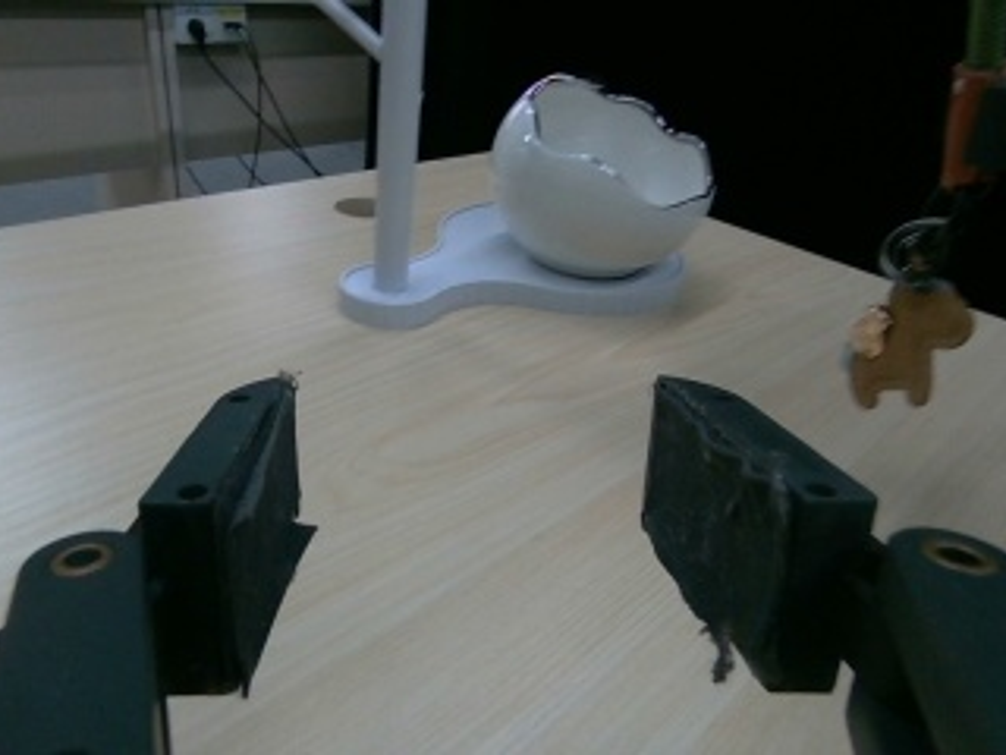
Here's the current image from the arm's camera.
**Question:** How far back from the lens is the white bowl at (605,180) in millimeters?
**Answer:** 359 mm

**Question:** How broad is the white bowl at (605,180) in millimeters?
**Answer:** 122 mm

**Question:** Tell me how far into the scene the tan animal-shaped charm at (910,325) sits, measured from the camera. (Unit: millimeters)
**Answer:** 232 mm

